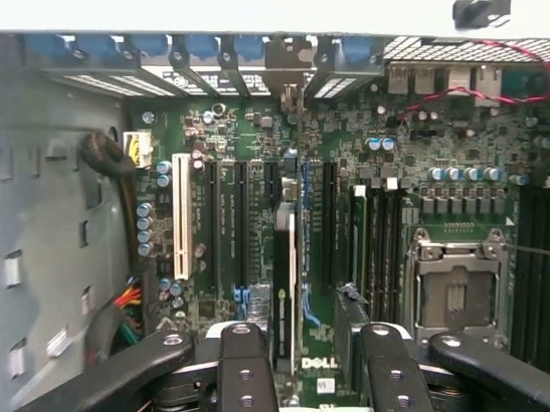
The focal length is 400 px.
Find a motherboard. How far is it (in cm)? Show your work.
Pixel: (325, 163)
Edges: (139, 253), (518, 226)
Size in pixels = sqrt((518 - 139)^2 + (253 - 226)^2) = 380 px
Actual size ≈ 27.3 cm
Distance from the camera = focal length * actual size / size in pixels = 400 * 27.3 / 380 = 28.7 cm
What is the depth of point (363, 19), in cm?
12.5
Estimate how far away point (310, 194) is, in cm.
28.0
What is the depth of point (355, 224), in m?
0.27
